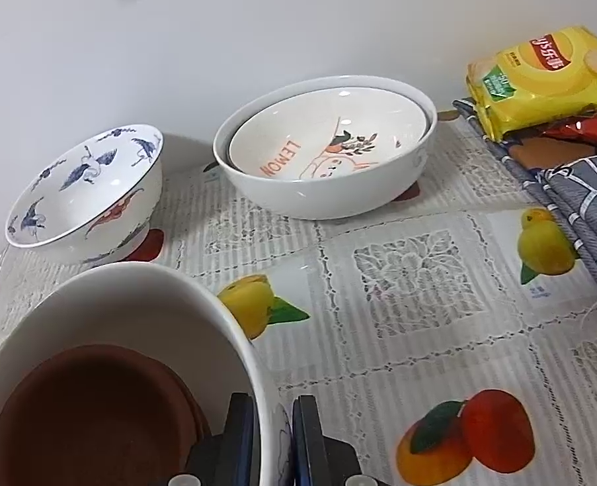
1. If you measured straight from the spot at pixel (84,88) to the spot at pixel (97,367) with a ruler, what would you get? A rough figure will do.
About 387 millimetres
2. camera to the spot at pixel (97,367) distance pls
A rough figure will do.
About 117 millimetres
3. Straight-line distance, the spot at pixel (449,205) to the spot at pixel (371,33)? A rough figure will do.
About 212 millimetres
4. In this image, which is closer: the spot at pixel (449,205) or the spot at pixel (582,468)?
The spot at pixel (582,468)
